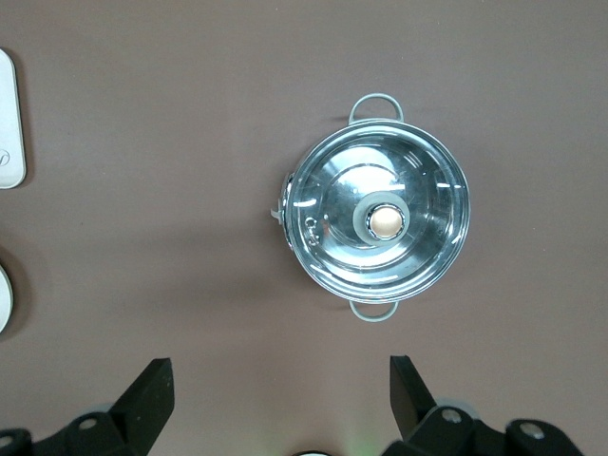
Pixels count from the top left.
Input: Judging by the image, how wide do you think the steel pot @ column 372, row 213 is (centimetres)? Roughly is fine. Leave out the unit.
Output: 24
